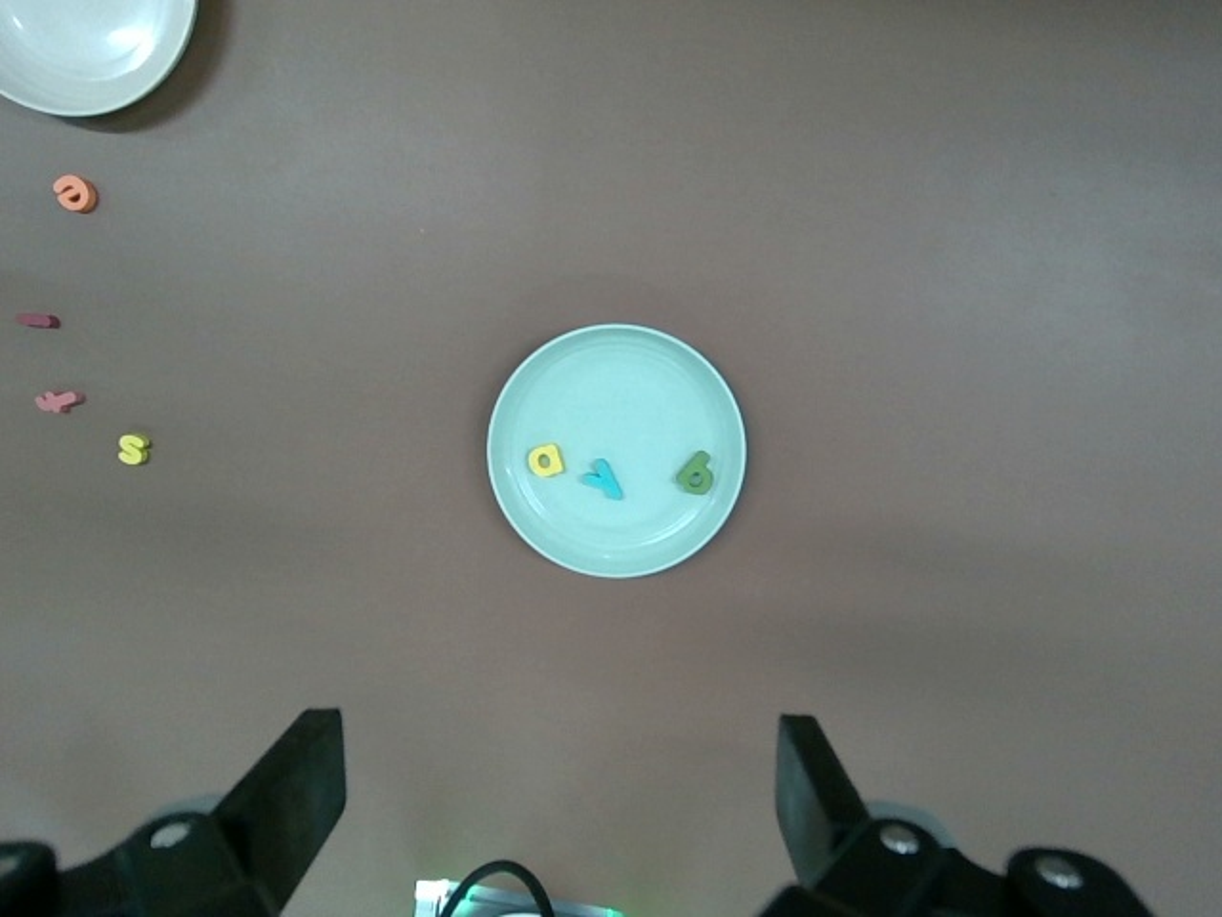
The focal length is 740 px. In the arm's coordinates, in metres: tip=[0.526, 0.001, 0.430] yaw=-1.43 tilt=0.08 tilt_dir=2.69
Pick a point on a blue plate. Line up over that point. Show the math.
Blue plate: pixel (617, 438)
Where the gripper would land: (619, 440)
Error right in the image ≈ -0.001 m
Error up in the image ≈ 0.001 m
Image right, in the arm's axes = (cos(yaw), sin(yaw)) = (cos(-1.43), sin(-1.43)) = (0.140, -0.990)
Image up, in the arm's axes = (-sin(yaw), cos(yaw)) = (0.990, 0.140)
Move = error right × image right + error up × image up = -0.001 × (0.140, -0.990) + 0.001 × (0.990, 0.140) = (0.001, 0.001) m
New position = tip + move = (0.526, 0.001) + (0.001, 0.001) = (0.527, 0.002) m
Distance to move = √(0.001² + 0.001²) = 0.001 m
Already lined up (within 0.02 m)? 0.001 < 0.02, so yes
